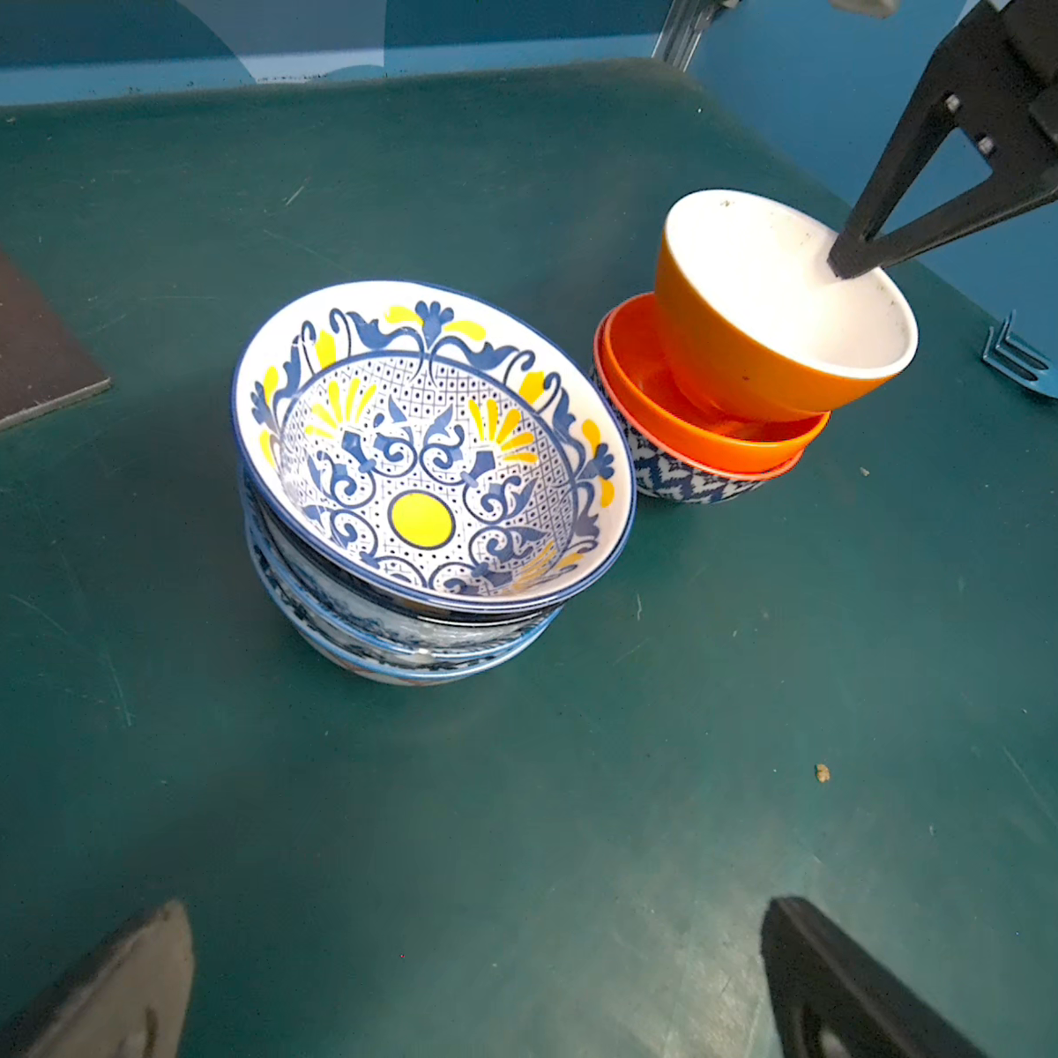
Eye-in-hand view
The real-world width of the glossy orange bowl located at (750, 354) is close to 11.1 cm.
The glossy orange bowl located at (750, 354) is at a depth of 22.9 cm.
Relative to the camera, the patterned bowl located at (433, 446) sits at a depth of 21.9 cm.
